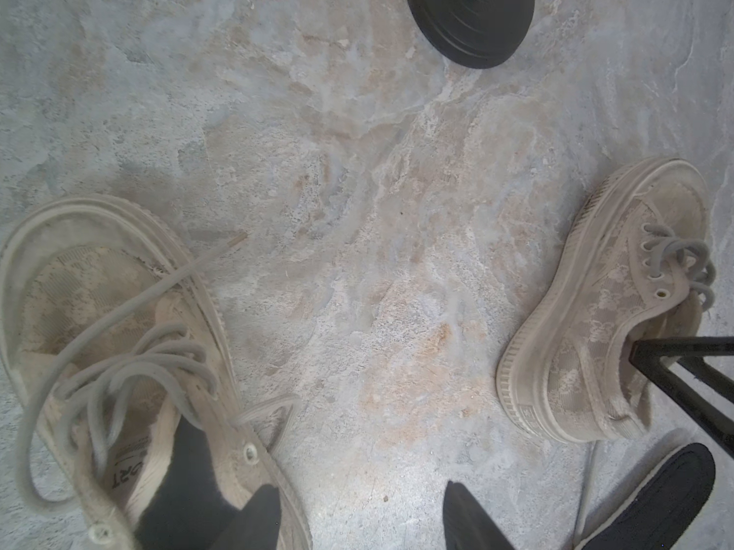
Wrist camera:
Which side of the fingers is the shoe near 633,278 on, and how far over, in cm? Roughly is fine. Use signs: + is left. -> -20
How far away from the viewer does the shoe near 633,278 sit, in cm? Roughly is fine. -> 24
